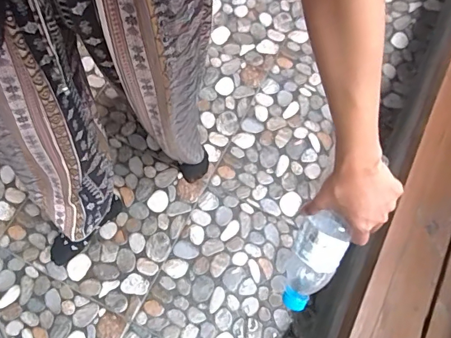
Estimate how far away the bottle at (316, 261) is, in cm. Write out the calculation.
Endpoints: (334, 213), (289, 310)
Actual span ≈ 14.2 cm
Apparent span = √((334 - 289)² + (310 - 213)²) = 107 px
Focal length ≈ 410 px
Depth = focal length × actual span / apparent span = 410 × 14.2 / 107 = 54.4 cm
